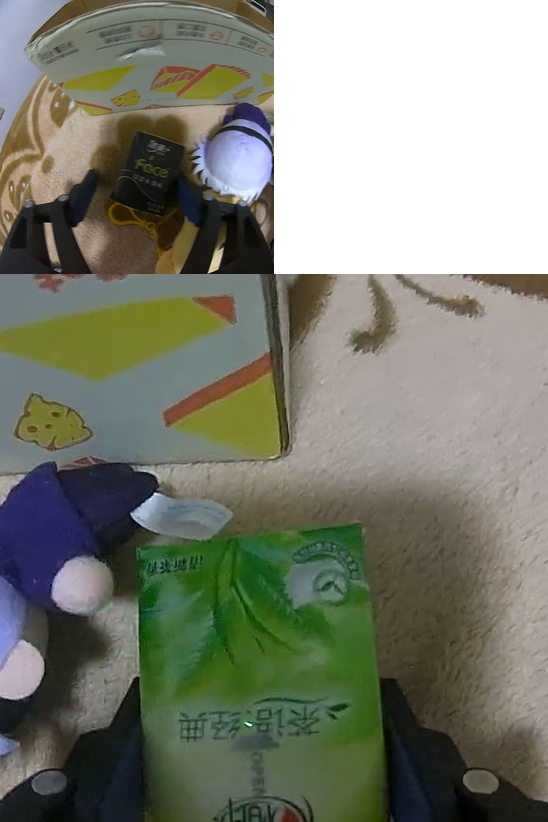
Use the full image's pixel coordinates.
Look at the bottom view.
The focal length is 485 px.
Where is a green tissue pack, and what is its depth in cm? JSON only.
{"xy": [261, 696], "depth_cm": 9.4}
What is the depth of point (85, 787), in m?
0.076
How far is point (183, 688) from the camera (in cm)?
9.6
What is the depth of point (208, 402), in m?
0.112
